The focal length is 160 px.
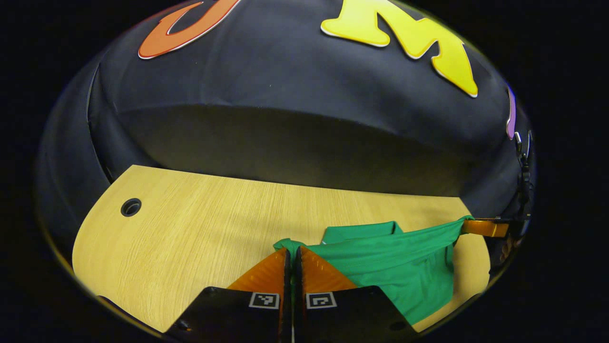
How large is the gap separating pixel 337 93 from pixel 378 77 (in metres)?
0.075

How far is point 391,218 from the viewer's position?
287 mm

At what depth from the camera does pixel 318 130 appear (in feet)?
0.767

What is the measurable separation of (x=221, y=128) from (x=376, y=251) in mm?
338

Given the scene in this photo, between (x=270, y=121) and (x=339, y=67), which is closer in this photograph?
(x=339, y=67)

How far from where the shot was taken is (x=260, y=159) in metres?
0.275

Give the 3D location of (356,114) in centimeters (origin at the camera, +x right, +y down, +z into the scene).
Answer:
(8.3, -10.6, 21.1)

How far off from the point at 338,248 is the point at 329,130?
0.203 m

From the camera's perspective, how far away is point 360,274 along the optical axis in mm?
150

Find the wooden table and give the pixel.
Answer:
(190,228)

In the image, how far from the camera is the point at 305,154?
0.878 feet

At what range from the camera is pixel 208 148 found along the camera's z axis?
25.0 centimetres

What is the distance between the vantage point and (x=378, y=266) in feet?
0.530

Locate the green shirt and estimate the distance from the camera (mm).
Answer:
(399, 271), 150 mm

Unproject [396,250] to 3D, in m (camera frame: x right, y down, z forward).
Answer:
(0.153, 0.143, 0.187)

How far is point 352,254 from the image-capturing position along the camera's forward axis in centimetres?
17.9

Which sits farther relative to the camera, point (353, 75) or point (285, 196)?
point (285, 196)

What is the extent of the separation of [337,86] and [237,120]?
0.165 m

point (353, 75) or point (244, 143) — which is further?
point (244, 143)
